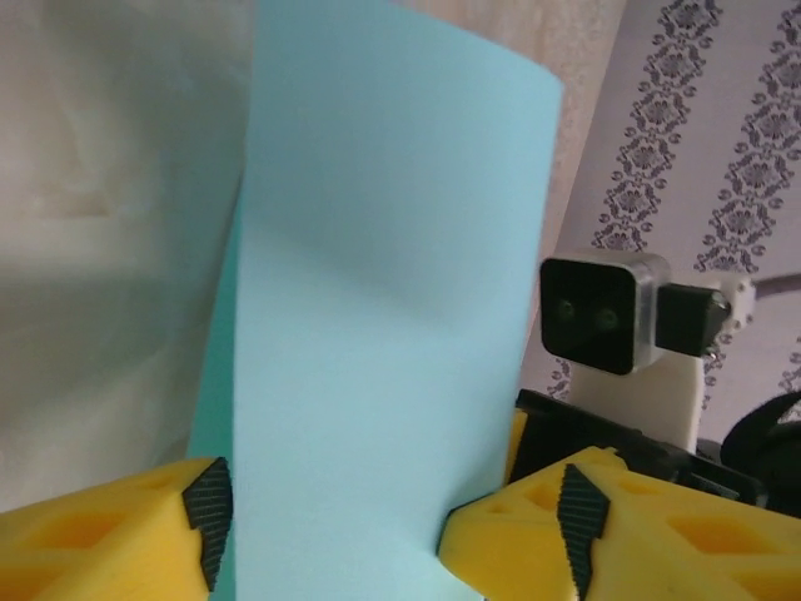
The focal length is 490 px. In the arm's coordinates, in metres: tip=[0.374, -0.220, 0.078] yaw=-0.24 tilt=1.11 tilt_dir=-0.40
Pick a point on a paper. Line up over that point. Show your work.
Paper: at (388, 313)
Spot straight below the gripper: (297, 440)
Error right in the image: about 0.021 m
Error up in the image: about 0.023 m
Image right, in the arm's axes = (cos(yaw), sin(yaw)) = (cos(-0.24), sin(-0.24)) = (0.971, -0.238)
Image up, in the arm's axes = (-sin(yaw), cos(yaw)) = (0.238, 0.971)
Move = error right * image right + error up * image up = 0.021 * (0.971, -0.238) + 0.023 * (0.238, 0.971) = (0.026, 0.017) m
New position = tip + move = (0.374, -0.220) + (0.026, 0.017) = (0.400, -0.203) m
Distance to move = sqrt(0.026^2 + 0.017^2) = 0.031 m
Already lined up (within 0.02 m)? 0.031 >= 0.02, so no
